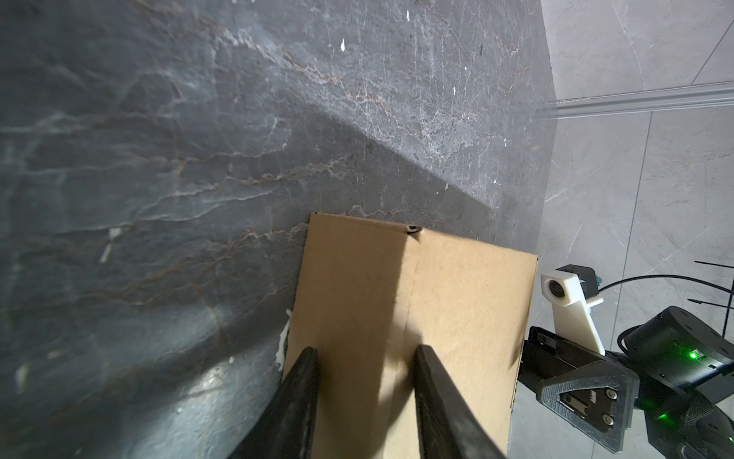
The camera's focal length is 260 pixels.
How far sideways must you move the gripper to be aligned with the cardboard @ (x=398, y=285), in meters?

Right: 0.009m

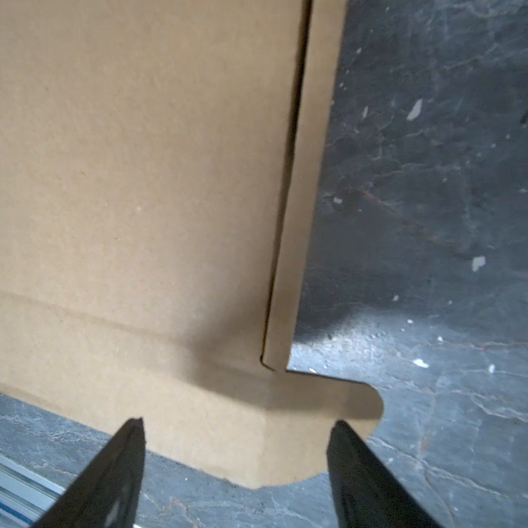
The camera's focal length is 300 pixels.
How far sideways must you move the gripper to be aligned with the cardboard @ (x=77, y=155), in meters?

Left: 0.058m

